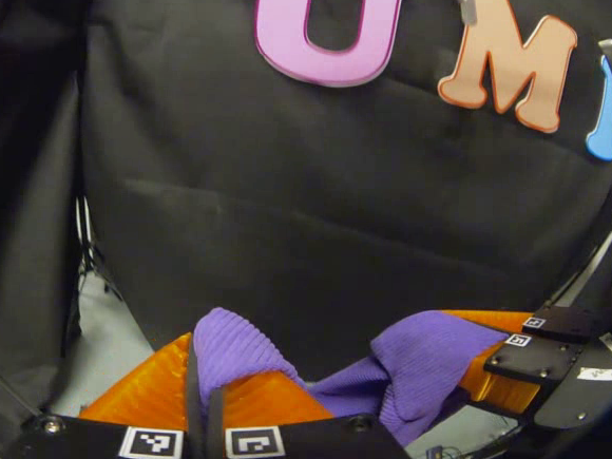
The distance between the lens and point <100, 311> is 940 millimeters.
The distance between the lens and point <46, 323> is 606 millimeters.
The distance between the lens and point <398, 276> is 758 millimeters.
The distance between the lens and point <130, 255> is 725 millimeters.
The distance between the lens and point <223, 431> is 77 millimeters.
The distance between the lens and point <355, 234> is 695 millimeters.
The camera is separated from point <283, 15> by 494 millimeters.
